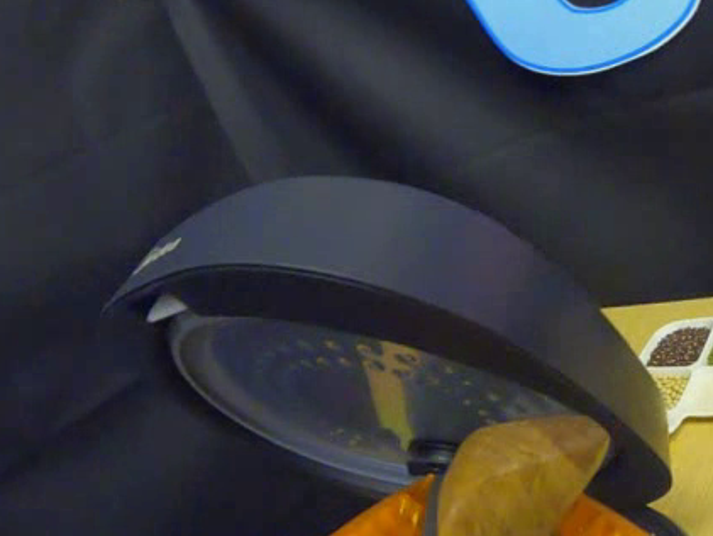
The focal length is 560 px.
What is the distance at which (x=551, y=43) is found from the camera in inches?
21.85

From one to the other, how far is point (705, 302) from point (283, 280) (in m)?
0.629

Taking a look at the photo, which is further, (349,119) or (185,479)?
(185,479)

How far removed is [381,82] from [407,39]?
77mm

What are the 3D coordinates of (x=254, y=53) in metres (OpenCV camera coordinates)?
(-0.182, -0.386, 0.820)

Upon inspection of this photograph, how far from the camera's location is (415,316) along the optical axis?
0.419 ft

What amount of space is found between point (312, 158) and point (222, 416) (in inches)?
25.69

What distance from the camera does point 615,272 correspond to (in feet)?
2.196

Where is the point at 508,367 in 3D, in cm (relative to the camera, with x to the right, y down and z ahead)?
(3.8, 2.9, 13.2)

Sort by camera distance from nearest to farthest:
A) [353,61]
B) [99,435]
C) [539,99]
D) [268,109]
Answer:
1. [539,99]
2. [353,61]
3. [268,109]
4. [99,435]

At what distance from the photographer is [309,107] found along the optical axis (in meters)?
0.816

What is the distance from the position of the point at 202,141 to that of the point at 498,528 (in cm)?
100.5

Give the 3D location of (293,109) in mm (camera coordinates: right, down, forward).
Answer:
(-109, -282, 841)

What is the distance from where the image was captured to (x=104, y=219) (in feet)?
3.310

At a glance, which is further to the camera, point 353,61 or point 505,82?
point 353,61

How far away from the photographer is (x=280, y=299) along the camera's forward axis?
143 millimetres

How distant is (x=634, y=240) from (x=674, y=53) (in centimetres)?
27.7

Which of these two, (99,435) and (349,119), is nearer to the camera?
(349,119)

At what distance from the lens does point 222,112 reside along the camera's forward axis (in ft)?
3.013

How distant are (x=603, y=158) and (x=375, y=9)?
39.3 centimetres

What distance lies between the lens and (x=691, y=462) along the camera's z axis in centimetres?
38.5

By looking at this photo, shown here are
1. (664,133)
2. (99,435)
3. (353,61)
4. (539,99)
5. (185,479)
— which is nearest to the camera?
(664,133)

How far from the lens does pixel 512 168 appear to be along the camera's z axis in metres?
0.684
